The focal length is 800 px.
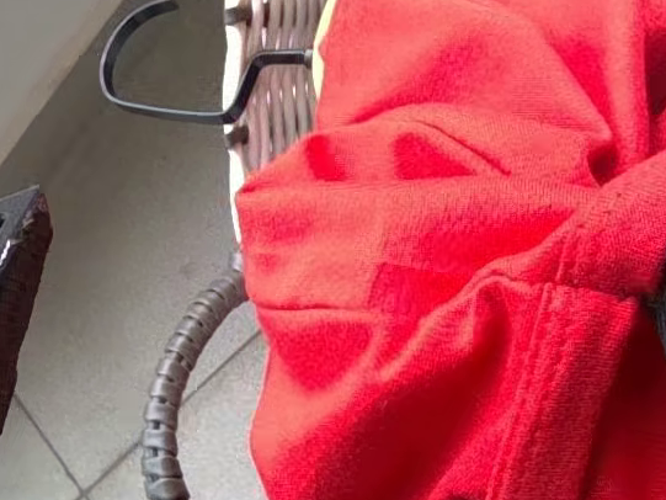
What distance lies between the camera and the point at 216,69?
0.67 metres

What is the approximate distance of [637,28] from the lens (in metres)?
0.18

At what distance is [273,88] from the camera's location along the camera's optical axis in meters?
0.29

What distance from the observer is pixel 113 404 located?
2.496 feet

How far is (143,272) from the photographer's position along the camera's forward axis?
2.370 feet

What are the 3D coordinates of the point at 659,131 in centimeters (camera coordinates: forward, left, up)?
(17.5, -6.9, 2.5)

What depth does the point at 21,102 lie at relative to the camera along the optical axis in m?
0.61

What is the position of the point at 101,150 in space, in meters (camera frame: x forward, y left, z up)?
(0.718, 0.211, 0.091)

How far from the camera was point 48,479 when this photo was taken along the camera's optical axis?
2.658 feet

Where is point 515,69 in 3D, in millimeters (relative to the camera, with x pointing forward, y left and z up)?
(178, -39, 39)

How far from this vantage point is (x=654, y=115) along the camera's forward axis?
0.606 ft

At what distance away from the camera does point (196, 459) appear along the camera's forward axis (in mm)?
731
